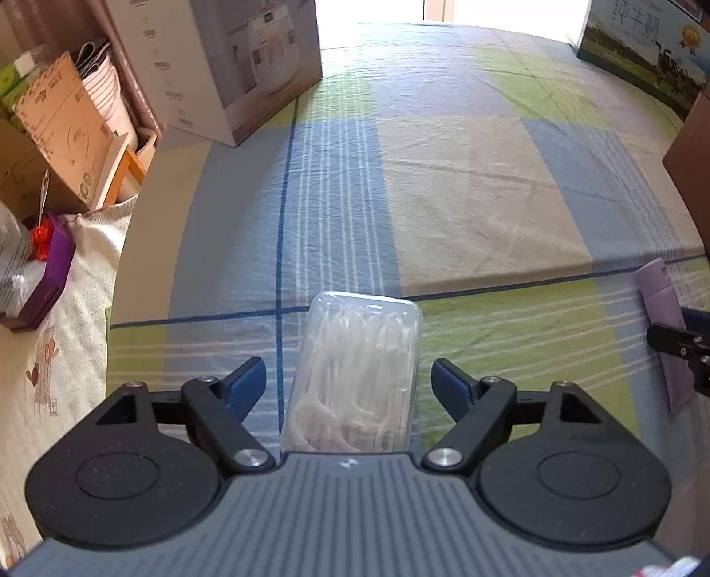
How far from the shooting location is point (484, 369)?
16.9 centimetres

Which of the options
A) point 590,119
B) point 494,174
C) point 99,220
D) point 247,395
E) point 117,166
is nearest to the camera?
point 247,395

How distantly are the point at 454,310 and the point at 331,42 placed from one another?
1.258 ft

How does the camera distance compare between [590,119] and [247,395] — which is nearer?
[247,395]

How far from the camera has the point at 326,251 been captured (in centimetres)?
20.8

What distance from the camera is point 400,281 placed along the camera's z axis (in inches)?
7.71

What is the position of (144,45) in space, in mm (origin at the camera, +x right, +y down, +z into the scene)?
(-172, -200, 184)

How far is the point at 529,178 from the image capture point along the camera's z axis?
0.758 feet

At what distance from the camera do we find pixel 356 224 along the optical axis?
8.50 inches

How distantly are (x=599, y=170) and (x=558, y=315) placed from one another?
17.7cm

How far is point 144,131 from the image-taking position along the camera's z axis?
1159 millimetres

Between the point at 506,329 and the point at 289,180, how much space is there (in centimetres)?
18.2

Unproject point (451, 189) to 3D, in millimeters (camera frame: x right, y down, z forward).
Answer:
(75, -68, 227)

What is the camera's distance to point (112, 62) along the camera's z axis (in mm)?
828

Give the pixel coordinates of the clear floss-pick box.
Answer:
[355,373]

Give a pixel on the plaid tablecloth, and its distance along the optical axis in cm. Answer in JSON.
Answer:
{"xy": [444, 200], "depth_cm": 22.2}

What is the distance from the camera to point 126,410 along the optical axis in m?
0.078

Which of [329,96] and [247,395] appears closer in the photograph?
[247,395]

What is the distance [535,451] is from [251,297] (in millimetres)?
174
